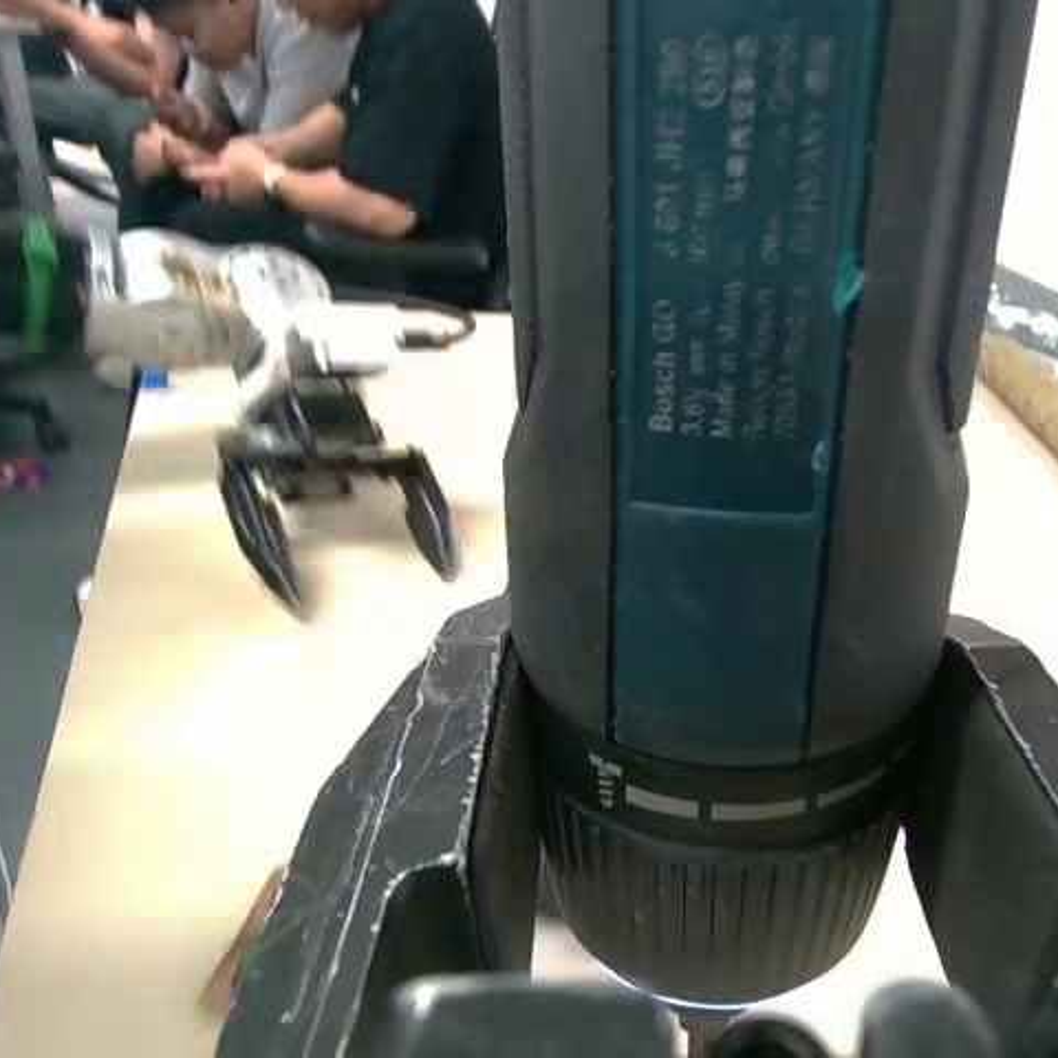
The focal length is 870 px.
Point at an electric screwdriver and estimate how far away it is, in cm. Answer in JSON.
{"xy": [752, 241], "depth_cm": 5.6}
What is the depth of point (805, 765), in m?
0.069
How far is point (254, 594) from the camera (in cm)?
40.2
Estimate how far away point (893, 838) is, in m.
0.085
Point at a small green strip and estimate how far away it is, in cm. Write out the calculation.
Pixel: (38, 243)
Opposite edges: (40, 219), (40, 353)
Apparent size = 353 - 219 = 134 px
Real size: about 5.9 cm
Depth = focal length * real size / apparent size = 870 * 5.9 / 134 = 38.3 cm
